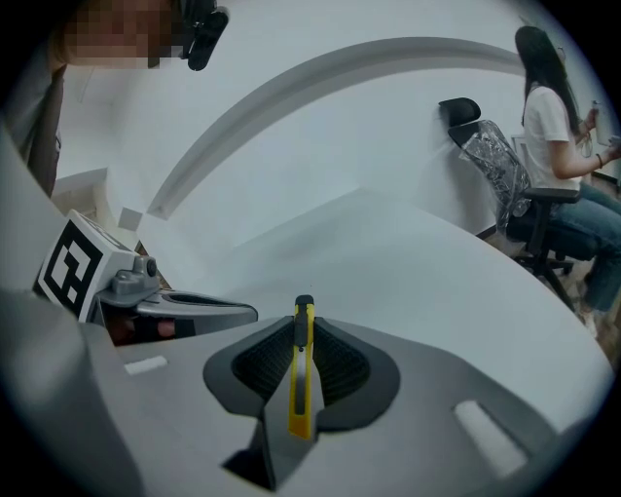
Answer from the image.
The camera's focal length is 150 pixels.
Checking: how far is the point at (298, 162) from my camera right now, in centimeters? approximately 77.9 cm
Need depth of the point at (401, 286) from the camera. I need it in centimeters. approximately 14.4 cm
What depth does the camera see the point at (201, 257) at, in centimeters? approximately 120.5 cm
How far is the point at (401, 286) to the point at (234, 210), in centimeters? approximately 108.4 cm
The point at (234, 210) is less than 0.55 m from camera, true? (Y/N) N
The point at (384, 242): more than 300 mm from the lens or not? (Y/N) N
